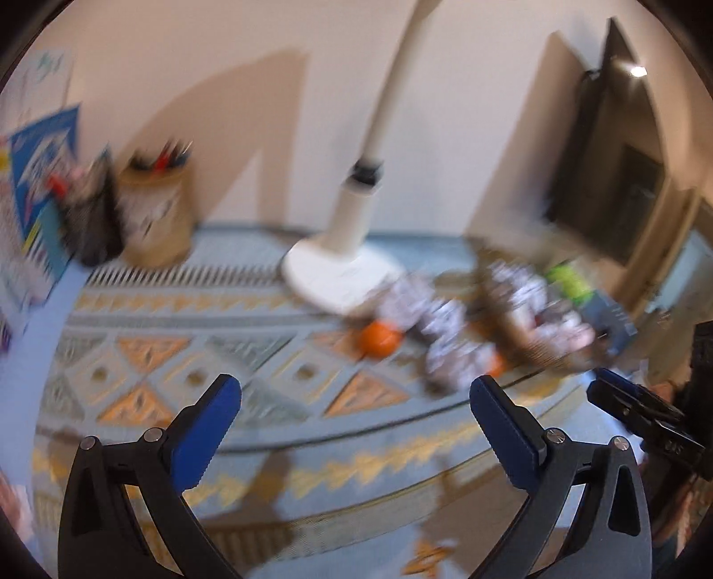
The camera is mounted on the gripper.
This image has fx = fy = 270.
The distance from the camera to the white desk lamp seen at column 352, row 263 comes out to 361 mm.
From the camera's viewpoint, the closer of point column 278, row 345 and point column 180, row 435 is point column 180, row 435.
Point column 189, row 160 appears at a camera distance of 274 mm.
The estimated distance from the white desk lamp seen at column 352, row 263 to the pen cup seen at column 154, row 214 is 253 mm.
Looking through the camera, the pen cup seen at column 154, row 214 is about 223 mm away.
